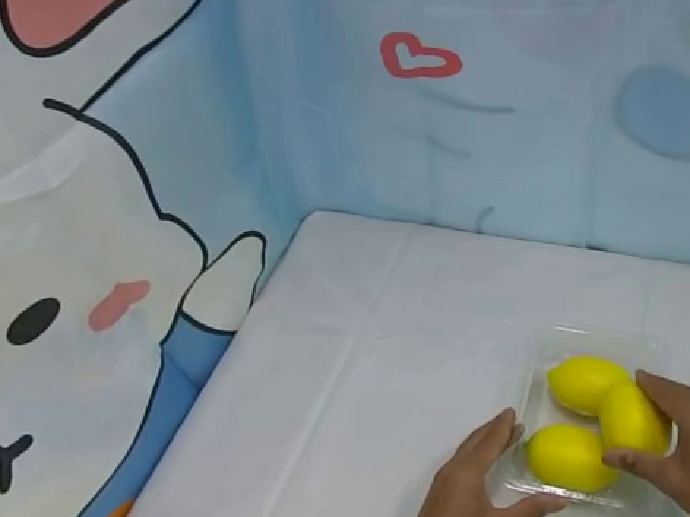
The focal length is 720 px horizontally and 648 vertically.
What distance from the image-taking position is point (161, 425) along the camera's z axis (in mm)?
678

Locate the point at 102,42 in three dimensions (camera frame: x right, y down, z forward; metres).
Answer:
(-0.153, -0.156, 0.498)

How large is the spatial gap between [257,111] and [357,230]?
0.707 ft

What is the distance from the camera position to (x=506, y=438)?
565 mm

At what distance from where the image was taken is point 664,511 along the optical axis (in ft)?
1.848

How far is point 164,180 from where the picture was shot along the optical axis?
585 millimetres

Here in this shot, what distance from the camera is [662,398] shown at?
0.509 meters

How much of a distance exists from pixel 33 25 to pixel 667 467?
0.509 m

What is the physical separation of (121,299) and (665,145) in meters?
0.471

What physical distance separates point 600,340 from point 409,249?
25.2 cm

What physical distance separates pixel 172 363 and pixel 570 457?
1.182ft

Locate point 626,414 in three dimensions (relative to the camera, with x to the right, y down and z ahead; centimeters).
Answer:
(21.6, 13.6, 53.2)

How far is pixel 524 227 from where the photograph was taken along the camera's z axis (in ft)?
2.556

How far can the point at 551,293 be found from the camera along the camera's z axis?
0.742 m

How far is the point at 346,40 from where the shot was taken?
2.044ft

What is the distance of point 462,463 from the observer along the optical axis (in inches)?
21.30

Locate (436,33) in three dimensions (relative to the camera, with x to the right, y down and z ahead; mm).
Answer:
(74, -206, 580)

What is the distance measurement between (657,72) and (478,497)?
1.282 feet
